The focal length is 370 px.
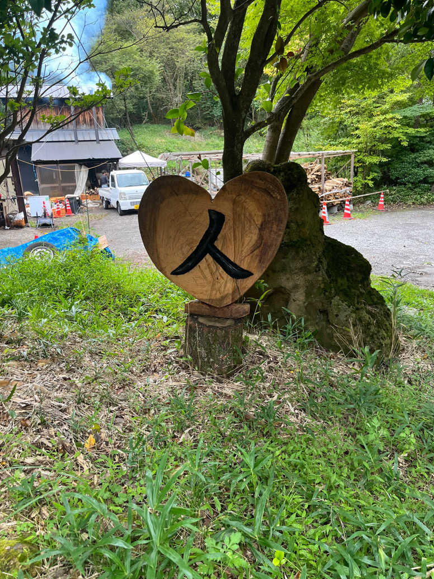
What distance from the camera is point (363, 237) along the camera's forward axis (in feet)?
34.1

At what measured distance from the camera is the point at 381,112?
1504cm

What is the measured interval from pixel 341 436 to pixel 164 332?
4.78 ft

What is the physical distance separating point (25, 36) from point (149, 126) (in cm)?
2789

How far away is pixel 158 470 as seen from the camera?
56.4 inches

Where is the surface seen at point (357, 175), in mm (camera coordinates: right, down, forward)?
(6229, -5041, 16458)

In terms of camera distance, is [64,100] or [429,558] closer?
[429,558]

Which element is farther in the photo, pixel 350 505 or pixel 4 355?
pixel 4 355

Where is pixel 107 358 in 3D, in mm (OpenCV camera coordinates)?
(-724, 457, 2456)

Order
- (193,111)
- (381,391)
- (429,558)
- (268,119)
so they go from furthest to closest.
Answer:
1. (193,111)
2. (268,119)
3. (381,391)
4. (429,558)

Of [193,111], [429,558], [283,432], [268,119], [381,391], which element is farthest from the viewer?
[193,111]

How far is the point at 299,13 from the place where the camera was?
375cm

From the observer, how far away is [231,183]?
2182 millimetres

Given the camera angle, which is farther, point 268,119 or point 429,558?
point 268,119

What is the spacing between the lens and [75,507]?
4.59 ft

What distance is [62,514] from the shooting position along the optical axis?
1.36 m

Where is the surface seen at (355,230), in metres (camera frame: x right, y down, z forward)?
(4.31, -1.86, 11.59)

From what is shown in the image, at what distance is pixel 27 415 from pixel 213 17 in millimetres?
4643

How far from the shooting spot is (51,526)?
130 cm

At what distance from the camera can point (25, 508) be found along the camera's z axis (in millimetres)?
1383

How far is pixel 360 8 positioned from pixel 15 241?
9.87m

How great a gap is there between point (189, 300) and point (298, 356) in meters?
1.23

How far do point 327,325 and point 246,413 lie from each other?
1.16 m
